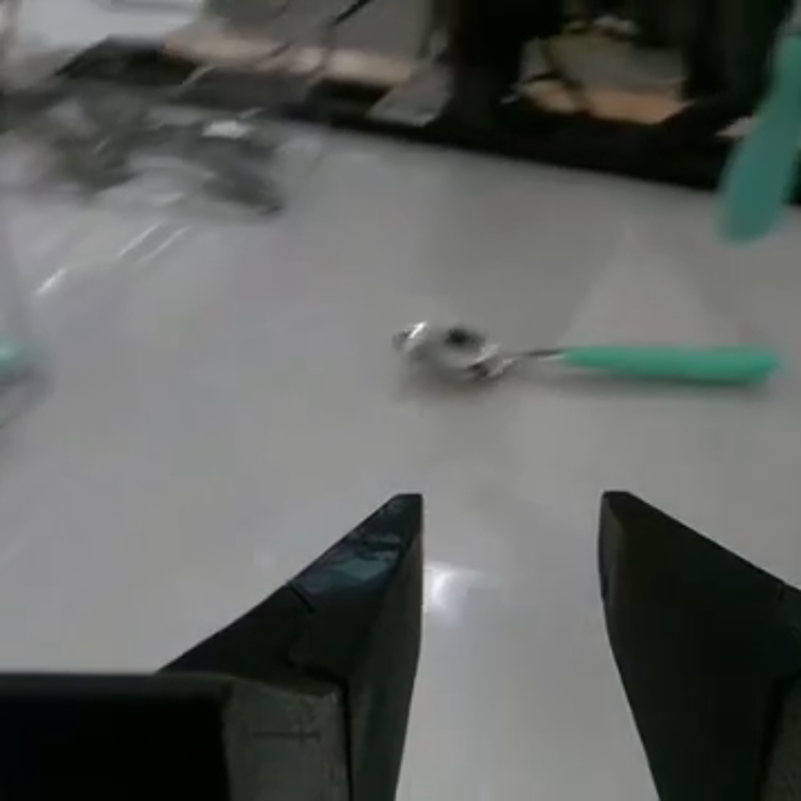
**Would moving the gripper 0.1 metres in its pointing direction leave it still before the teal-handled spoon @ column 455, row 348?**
yes

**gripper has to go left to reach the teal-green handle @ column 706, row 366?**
no

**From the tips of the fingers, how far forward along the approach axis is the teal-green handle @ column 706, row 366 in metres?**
about 0.262 metres

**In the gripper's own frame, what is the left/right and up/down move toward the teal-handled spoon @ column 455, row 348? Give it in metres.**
left: 0.002 metres, down: 0.047 metres

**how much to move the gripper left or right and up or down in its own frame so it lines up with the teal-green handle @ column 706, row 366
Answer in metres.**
right: 0.128 metres, down: 0.052 metres

